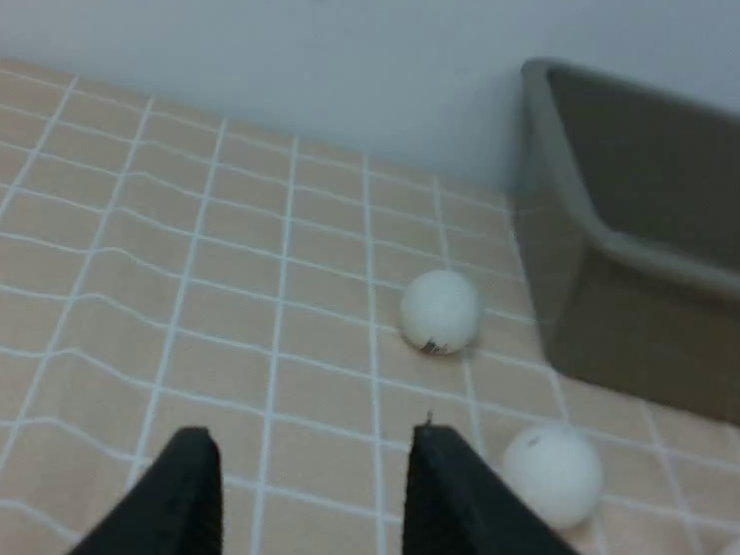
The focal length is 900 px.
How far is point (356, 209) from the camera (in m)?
0.53
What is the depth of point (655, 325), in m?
0.42
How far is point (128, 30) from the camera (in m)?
0.57
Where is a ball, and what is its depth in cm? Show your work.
Location: (439, 298)
Opposite edges: (440, 270), (440, 353)
Size in pixels = 353 - 270 = 83 px
Physical size: about 4.0 cm
Depth = focal length * physical size / size in pixels = 900 * 4.0 / 83 = 43.4 cm
